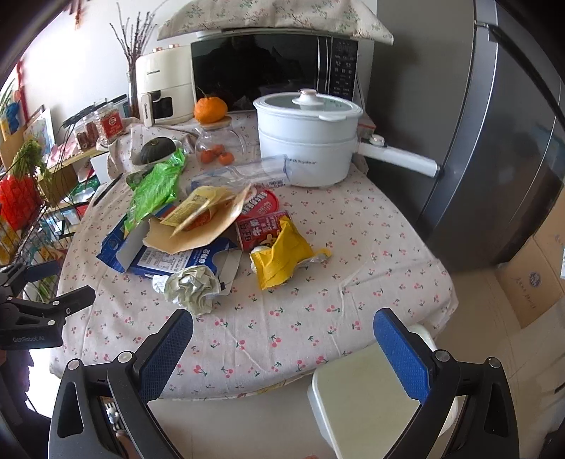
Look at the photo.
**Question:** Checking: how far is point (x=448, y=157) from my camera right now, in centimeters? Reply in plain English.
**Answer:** The estimated depth of point (x=448, y=157) from the camera is 36.4 cm.

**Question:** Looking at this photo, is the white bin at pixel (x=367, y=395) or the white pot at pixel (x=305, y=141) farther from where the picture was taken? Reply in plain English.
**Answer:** Seen from the camera, of the white bin at pixel (x=367, y=395) and the white pot at pixel (x=305, y=141) the further one is the white pot.

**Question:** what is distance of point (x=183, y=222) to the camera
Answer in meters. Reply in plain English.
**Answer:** The camera is separated from point (x=183, y=222) by 0.301 m.

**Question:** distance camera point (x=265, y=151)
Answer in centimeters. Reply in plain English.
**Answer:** Looking through the camera, point (x=265, y=151) is about 43.6 cm away.

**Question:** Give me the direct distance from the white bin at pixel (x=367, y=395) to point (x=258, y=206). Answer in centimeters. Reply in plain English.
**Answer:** distance from the white bin at pixel (x=367, y=395) to point (x=258, y=206) is roughly 36.9 cm

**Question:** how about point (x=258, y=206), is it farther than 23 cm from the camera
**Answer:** yep

